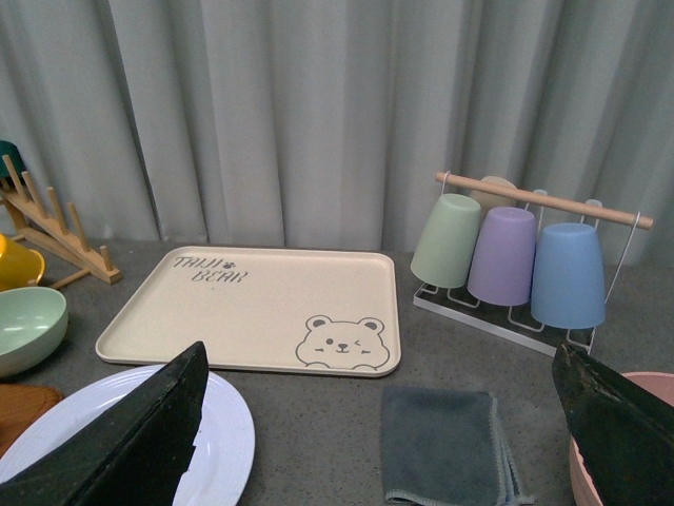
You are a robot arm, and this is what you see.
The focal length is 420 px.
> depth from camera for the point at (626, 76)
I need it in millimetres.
595 mm.
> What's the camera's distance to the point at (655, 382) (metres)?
0.375 m.
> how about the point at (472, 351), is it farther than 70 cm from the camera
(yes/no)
No.
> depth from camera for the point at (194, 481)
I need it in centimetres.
36.6 cm.
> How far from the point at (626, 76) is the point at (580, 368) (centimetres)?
68.5 cm.
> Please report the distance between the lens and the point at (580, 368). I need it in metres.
0.088 m.
